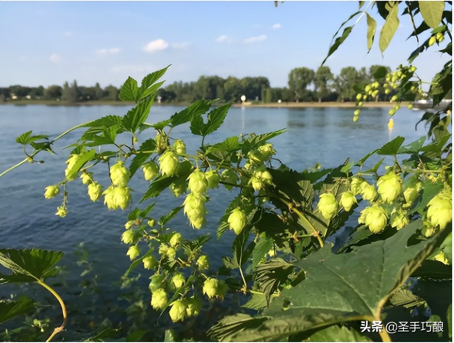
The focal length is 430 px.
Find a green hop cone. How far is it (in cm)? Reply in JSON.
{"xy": [374, 218], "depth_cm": 45.4}
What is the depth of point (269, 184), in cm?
50.5
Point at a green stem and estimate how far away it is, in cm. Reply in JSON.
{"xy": [62, 309], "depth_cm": 41.1}
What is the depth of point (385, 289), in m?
0.290
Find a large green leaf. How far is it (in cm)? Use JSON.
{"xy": [338, 287], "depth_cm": 30.4}
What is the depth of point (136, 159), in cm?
44.6
